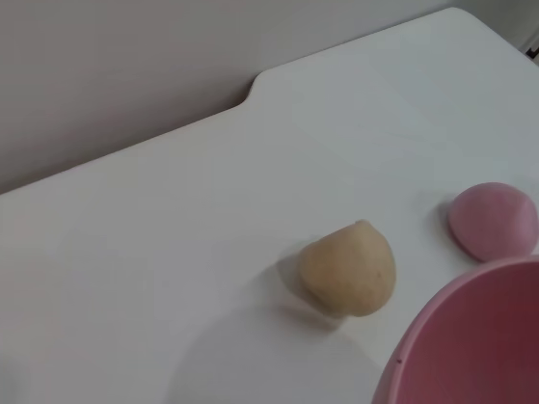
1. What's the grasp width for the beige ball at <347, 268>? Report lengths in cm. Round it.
5 cm
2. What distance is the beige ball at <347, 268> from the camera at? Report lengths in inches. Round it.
13 in
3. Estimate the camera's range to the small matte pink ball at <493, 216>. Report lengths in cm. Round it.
43 cm
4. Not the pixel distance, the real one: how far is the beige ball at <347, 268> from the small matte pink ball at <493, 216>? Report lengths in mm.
155 mm
